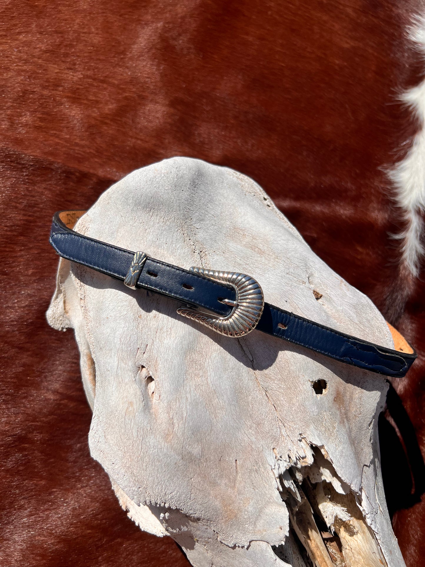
Input: Could you tell me whether the fluted silver buckle at pixel (241, 304) would fit into a gap 6 cm wide? (yes/no)
Output: Yes.
